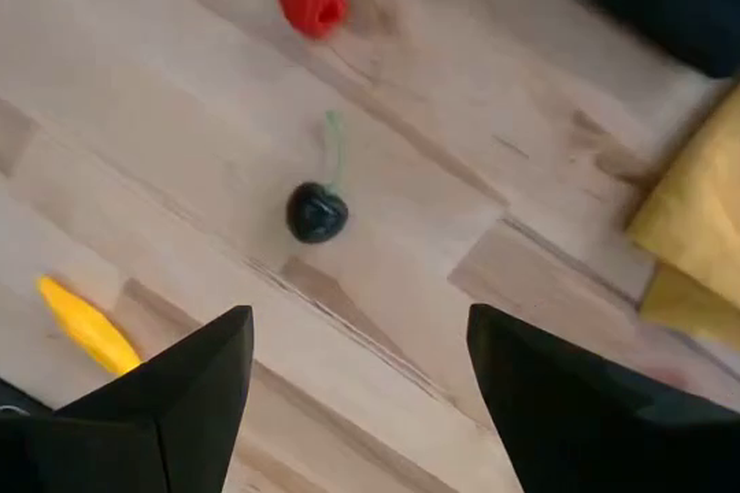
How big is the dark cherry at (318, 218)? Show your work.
Physical size ~ 2.4 cm
Endpoints: (293, 193), (335, 235)
Size in pixels = sqrt((335 - 293)**2 + (235 - 193)**2) = 59 px
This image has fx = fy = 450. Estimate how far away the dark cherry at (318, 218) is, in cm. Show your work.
Depth = focal length * physical size / size in pixels = 450 * 2.4 / 59 = 18.3 cm
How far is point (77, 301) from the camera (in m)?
0.21
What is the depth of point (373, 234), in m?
0.20
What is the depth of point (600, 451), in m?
0.06
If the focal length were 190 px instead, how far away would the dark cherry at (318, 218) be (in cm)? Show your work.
Depth = focal length * physical size / size in pixels = 190 * 2.4 / 59 = 7.7 cm
